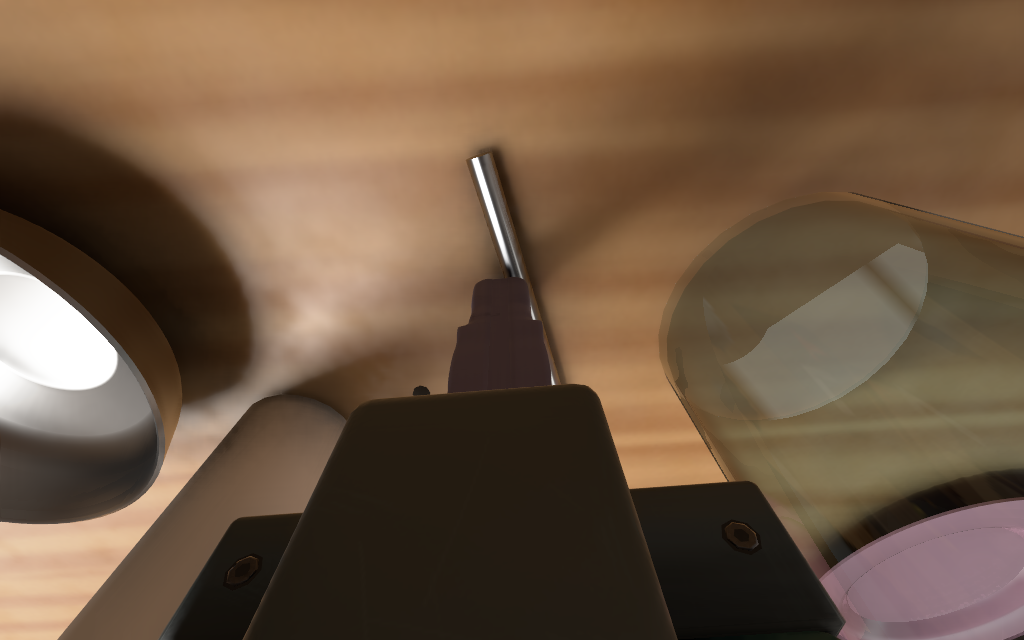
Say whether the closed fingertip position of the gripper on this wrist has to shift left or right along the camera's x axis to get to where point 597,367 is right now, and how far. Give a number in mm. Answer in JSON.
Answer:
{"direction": "right", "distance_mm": 47}

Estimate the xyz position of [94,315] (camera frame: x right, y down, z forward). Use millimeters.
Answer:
(-137, -1, 133)

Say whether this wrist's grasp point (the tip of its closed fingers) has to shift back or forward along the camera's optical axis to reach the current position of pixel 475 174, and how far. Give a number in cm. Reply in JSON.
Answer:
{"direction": "back", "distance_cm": 2.0}

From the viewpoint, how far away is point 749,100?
0.15 m

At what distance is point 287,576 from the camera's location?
3.2 centimetres

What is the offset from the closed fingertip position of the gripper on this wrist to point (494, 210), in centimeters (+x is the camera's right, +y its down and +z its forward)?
(-0.2, -3.2, -1.5)

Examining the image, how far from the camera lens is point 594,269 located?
0.577 feet

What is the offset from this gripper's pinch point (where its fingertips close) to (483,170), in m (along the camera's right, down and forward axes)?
(-0.006, -0.044, -0.022)

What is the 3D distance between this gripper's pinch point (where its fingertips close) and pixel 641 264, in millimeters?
62

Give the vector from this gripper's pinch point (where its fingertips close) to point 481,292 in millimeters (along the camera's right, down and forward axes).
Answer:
(-7, -1, -16)

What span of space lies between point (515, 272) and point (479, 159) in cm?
4.5

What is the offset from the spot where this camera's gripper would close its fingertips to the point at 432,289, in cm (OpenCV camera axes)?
(-3.1, -0.4, 1.1)

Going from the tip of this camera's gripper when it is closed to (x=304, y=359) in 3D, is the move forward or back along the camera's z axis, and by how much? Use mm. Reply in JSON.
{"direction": "forward", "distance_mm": 27}

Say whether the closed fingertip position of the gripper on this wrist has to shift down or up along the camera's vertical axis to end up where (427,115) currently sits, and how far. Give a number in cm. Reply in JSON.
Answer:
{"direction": "up", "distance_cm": 6.4}

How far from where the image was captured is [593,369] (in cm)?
20.1

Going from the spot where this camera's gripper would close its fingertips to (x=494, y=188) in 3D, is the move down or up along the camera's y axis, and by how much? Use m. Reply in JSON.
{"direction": "up", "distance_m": 0.039}

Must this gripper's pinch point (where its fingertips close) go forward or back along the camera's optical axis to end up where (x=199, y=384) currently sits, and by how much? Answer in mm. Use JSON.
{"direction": "forward", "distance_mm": 33}

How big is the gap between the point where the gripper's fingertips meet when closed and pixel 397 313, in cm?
5.1
